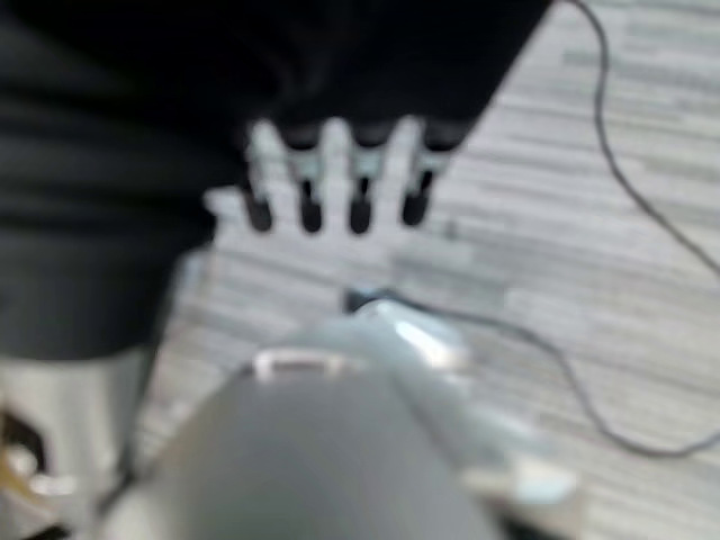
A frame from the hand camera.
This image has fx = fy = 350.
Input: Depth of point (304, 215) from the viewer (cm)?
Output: 14.2 centimetres
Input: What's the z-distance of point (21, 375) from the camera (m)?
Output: 0.124 metres
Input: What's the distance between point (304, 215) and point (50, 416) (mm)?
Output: 129 millimetres
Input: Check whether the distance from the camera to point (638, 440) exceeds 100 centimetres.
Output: no
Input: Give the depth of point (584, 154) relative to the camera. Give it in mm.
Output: 636 millimetres
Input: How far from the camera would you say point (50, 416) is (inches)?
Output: 5.6 inches
